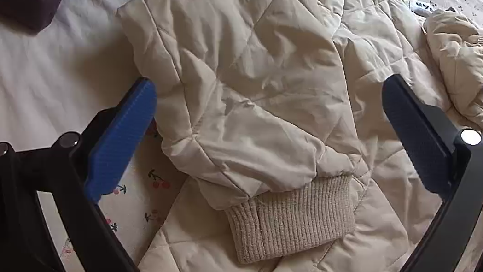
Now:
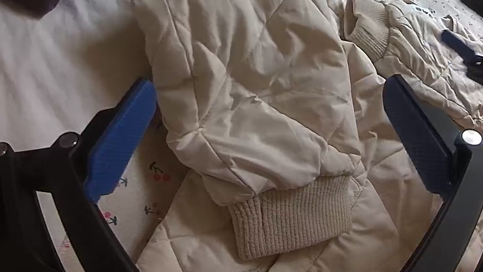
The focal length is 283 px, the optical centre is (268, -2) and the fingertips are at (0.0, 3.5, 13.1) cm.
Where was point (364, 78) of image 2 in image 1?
[363, 77]
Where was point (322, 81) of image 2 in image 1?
[315, 82]
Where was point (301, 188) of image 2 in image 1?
[298, 190]
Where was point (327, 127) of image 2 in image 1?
[323, 128]
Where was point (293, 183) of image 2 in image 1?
[288, 185]
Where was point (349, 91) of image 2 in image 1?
[345, 91]
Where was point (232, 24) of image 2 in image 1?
[218, 29]
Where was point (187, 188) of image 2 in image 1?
[185, 195]
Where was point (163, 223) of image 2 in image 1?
[162, 229]
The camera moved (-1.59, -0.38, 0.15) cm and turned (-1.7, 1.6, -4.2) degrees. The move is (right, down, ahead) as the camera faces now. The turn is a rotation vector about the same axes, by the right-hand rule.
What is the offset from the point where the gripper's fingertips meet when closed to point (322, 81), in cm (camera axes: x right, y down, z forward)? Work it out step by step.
Same point in image 1: (315, 82)
Lens distortion: small
With the camera's turn undone = (315, 82) rotated by (1.7, -1.6, 4.2) degrees = (301, 76)
Parallax in x = 301 - 322 = -21 px
Pixels from centre = 301 - 268 = 33 px
Depth = (focal length · move right - pixels from centre · move ahead) / parallax = (283 · (-1.59) - 33 · 0.15) / (-21) = (-449.97 - 4.95) / (-21) = -454.92 / (-21) = 21.7 cm
Right of the camera ≈ 4.3 cm
Down from the camera ≈ 6.7 cm
From the fingertips = (right, down, depth) - fingertips = (4.3, 6.7, 21.7) - (0.0, 3.5, 13.1) = (4.3, 3.2, 8.6) cm
Between the fingers? no
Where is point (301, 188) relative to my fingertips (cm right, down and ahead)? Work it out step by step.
Same point in image 1: (298, 190)
Lens distortion: too large to triangulate
Estimated depth ≈ 15.7 cm
Right of the camera ≈ 2.2 cm
Down from the camera ≈ 12.7 cm
From the fingertips = (right, down, depth) - fingertips = (2.2, 12.7, 15.7) - (0.0, 3.5, 13.1) = (2.2, 9.2, 2.6) cm
Between the fingers? no
